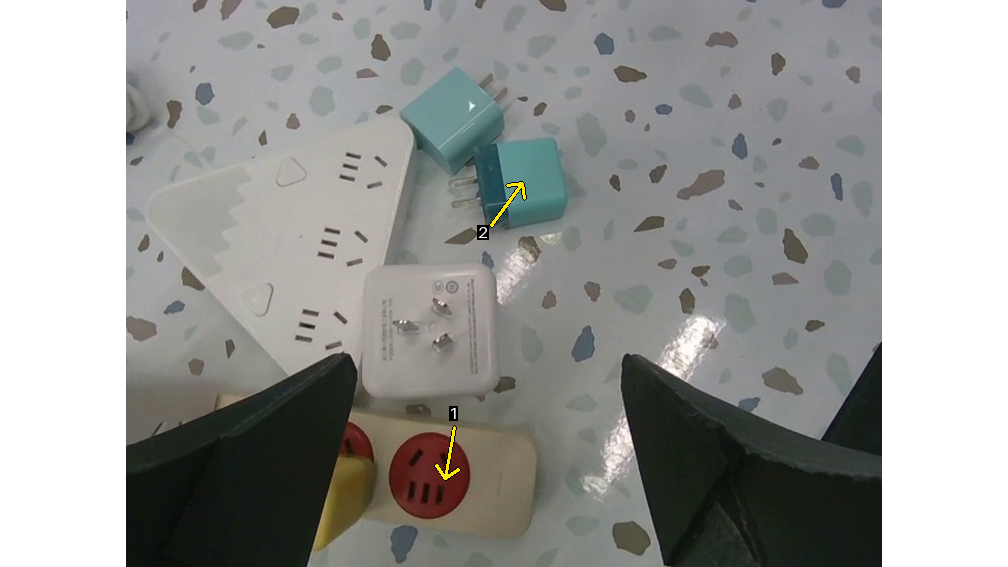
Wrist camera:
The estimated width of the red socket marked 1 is 3.6 cm.
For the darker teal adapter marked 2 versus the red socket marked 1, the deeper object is the darker teal adapter.
